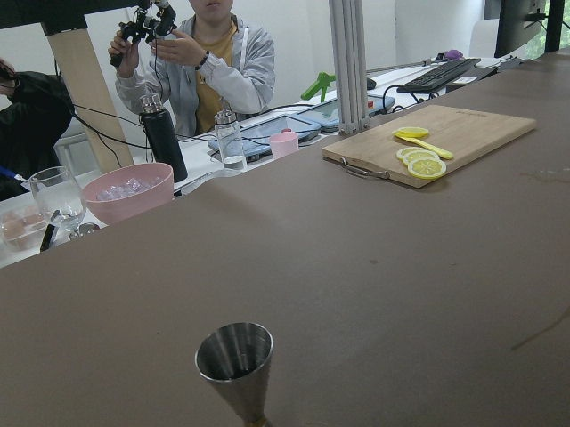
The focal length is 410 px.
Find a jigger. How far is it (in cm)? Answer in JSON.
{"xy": [234, 355], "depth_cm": 27.1}
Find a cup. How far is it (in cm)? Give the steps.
Location: (283, 142)
Endpoints: (271, 148), (297, 139)
Span in the image = sqrt((297 - 271)^2 + (148 - 139)^2) = 28 px
Actual span ≈ 6.8 cm
Depth = focal length * actual span / span in the image = 410 * 6.8 / 28 = 99.6 cm
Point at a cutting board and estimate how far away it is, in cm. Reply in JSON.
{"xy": [468, 132], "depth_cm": 76.2}
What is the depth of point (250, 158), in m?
1.145
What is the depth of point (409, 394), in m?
0.334
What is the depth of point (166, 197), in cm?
88.3
